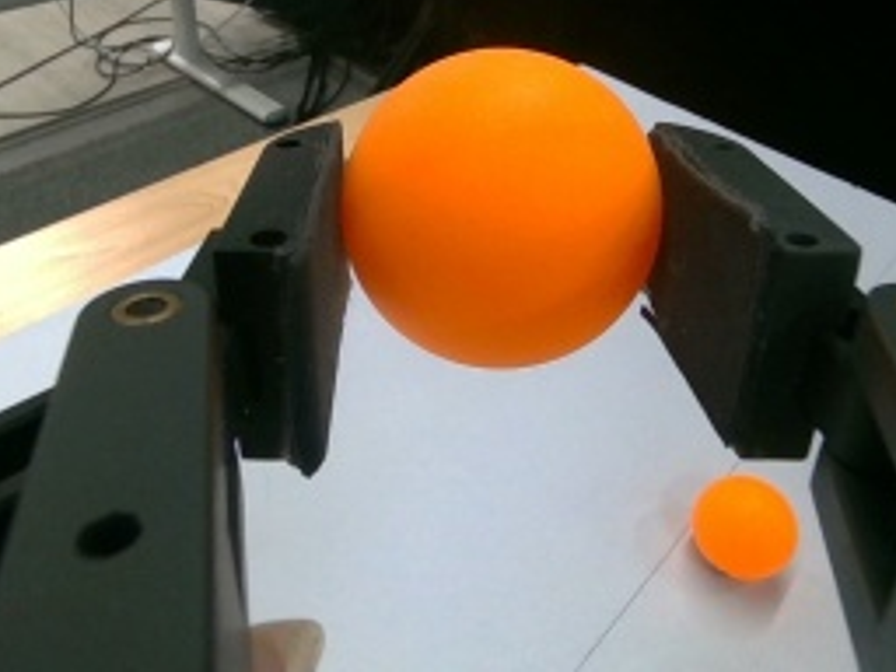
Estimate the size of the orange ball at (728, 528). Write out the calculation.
True size ≈ 3.9 cm
Opposite edges: (691, 528), (796, 528)
Size in the image = 796 − 691 = 105 px
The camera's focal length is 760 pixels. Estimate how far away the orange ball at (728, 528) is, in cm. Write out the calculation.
Distance = focal length × true size ÷ size in the image = 760 × 3.9 ÷ 105 = 28.2 cm
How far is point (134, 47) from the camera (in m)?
2.16
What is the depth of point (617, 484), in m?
0.34
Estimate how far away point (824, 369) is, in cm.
8.2
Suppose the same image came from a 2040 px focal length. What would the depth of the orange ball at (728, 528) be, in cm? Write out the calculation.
Distance = focal length × true size ÷ size in the image = 2040 × 3.9 ÷ 105 = 75.8 cm
